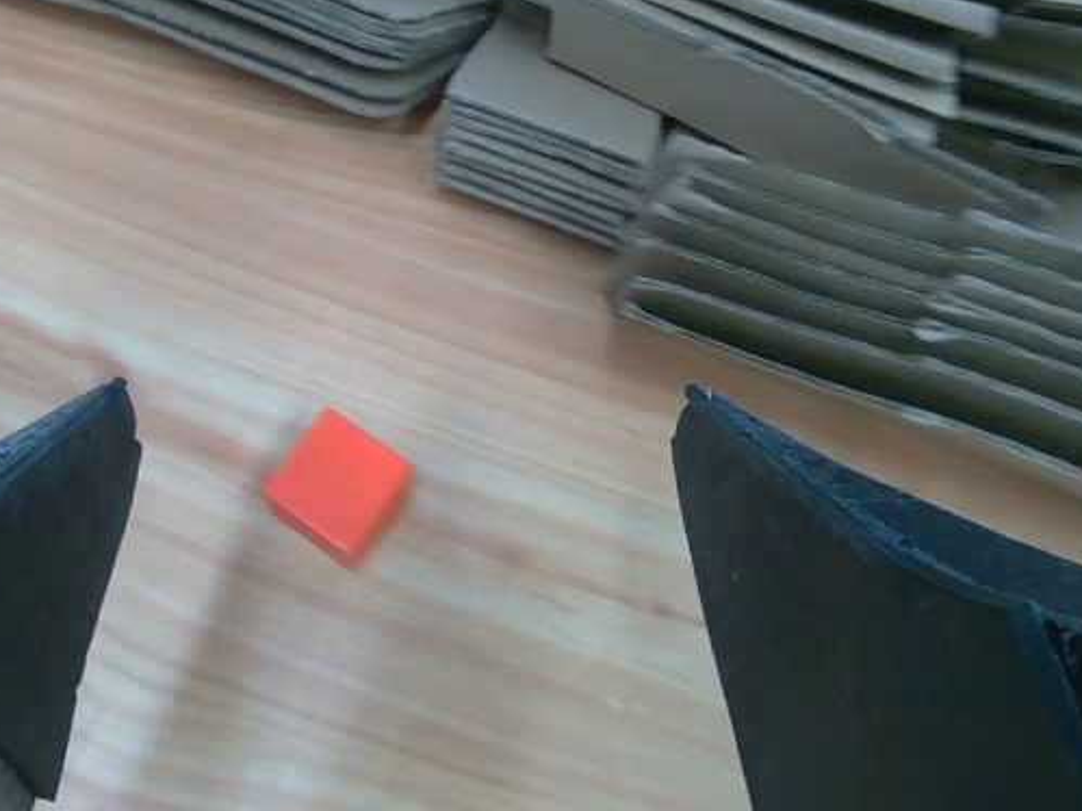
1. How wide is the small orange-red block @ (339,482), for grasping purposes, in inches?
1.1
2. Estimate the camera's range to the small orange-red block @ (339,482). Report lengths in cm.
21.2
